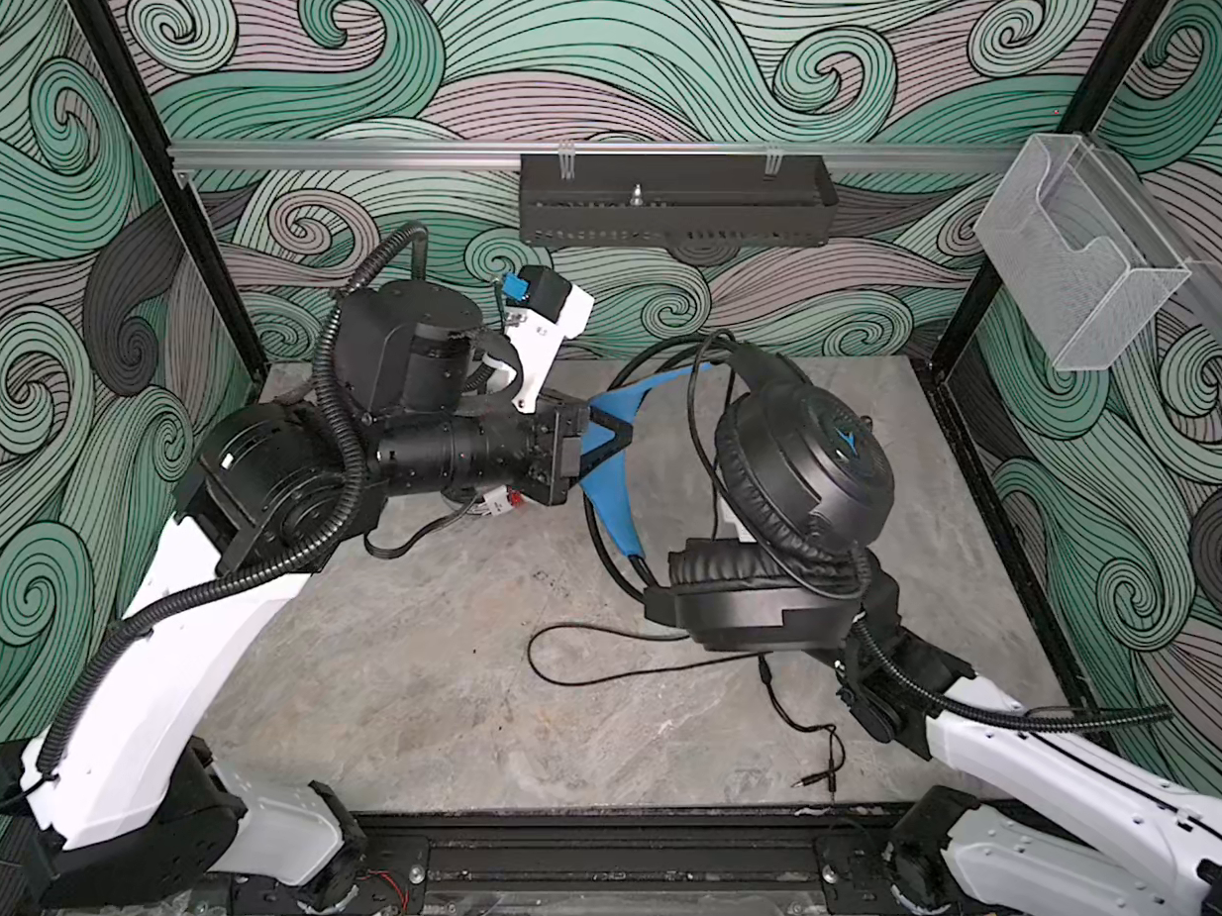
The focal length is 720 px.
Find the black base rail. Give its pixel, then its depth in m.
(661, 851), 0.779 m
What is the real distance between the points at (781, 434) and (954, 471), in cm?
90.6
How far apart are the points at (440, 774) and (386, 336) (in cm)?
64.6
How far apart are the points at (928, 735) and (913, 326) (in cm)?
85.7
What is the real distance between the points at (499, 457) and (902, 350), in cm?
106.6
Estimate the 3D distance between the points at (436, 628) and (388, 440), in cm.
59.9
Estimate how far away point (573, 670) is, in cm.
89.6
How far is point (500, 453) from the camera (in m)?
0.444
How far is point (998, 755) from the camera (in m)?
0.520
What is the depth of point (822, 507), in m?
0.346
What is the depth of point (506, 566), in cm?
99.8
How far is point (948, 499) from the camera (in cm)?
107.4
